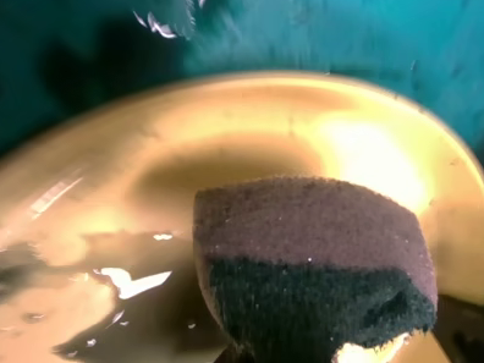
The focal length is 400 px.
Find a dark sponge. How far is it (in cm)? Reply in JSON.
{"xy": [314, 267], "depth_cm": 7.2}
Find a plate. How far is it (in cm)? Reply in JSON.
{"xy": [81, 329], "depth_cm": 11.7}
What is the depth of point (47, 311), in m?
0.110
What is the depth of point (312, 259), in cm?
7.3
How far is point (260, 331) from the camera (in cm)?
7.0
